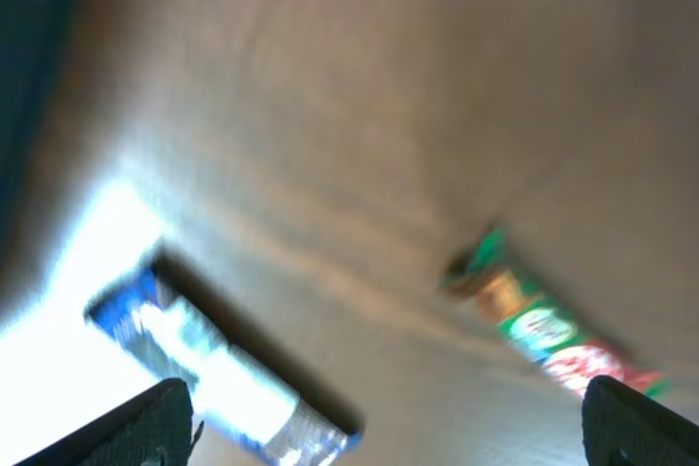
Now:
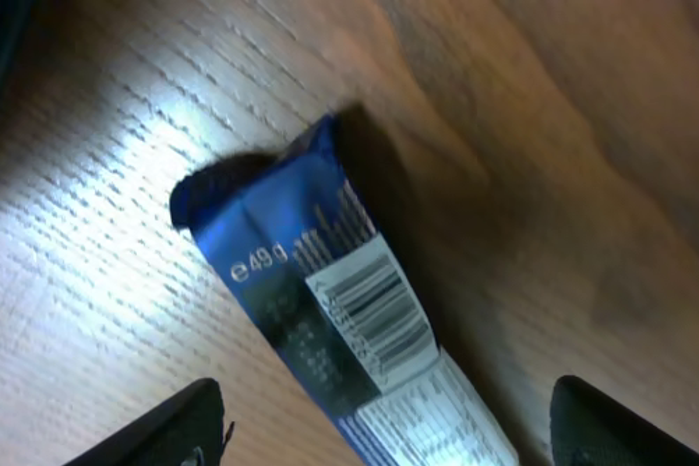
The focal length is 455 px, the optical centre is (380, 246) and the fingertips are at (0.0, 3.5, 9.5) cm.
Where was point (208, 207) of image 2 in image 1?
[98, 305]
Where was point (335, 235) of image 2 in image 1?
[159, 301]
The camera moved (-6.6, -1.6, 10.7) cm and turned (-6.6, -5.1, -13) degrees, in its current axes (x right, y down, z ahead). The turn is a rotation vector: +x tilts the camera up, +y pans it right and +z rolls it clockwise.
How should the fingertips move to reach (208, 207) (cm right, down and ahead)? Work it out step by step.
Match in image 1: (98, 305)
Lens distortion: too large to triangulate
Depth by eye ≈ 8.6 cm
Right of the camera = (x − centre x) × depth / focal length = (208 − 380) × 8.6 / 455 = -3.3 cm
Down from the camera = (y − centre y) × depth / focal length = (207 − 246) × 8.6 / 455 = -0.7 cm
From the fingertips = (right, down, depth) − fingertips = (-3.3, -0.7, 8.6) − (0.0, 3.5, 9.5) = (-3.3, -4.2, -0.9) cm
Is that point where the fingertips would close? no
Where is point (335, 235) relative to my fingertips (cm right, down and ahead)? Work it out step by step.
Match in image 1: (159, 301)
Lens distortion: small
Corrected for the turn = (159, 301) rotated by (6.6, 5.1, 13) degrees = (206, 203)
Parallax in x = 206 − 335 = -129 px
Pixels from centre = 206 − 380 = -174 px
Depth = (focal length × move right − pixels from centre × move ahead) / parallax = (455 × (-6.6) − (-174) × 10.7) / (-129) = (-3003 − (-1861.8)) / (-129) = -1141.2 / (-129) = 8.8 cm
Right of the camera = (x − centre x) × depth / focal length = (335 − 380) × 8.8 / 455 = -0.9 cm
Down from the camera = (y − centre y) × depth / focal length = (235 − 246) × 8.8 / 455 = -0.2 cm
From the fingertips = (right, down, depth) − fingertips = (-0.9, -0.2, 8.8) − (0.0, 3.5, 9.5) = (-0.9, -3.7, -0.7) cm
Is that point where the fingertips would close? no
